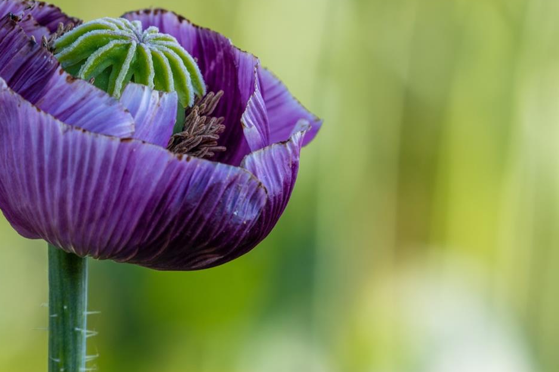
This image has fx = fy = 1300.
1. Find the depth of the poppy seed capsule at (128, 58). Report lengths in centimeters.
19.3
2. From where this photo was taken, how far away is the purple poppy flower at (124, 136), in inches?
7.2
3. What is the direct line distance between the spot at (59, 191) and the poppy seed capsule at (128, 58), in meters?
0.025
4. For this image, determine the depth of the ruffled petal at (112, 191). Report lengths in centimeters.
18.0
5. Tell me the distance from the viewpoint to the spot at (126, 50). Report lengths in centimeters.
19.5
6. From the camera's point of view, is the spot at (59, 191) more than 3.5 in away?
Yes
